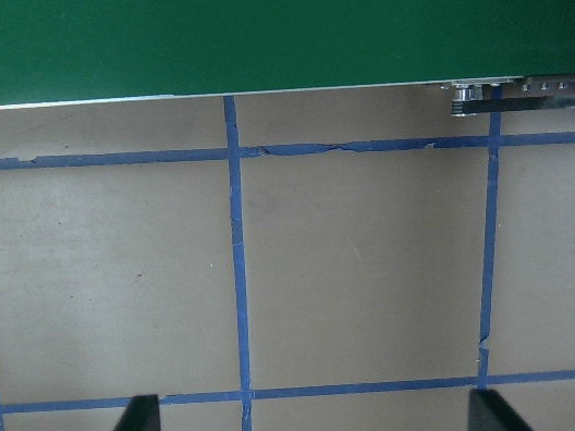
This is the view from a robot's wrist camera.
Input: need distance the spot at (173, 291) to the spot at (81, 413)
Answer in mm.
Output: 159
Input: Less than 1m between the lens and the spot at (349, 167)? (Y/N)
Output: Y
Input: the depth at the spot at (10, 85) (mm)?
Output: 365
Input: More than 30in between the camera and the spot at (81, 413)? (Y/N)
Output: N
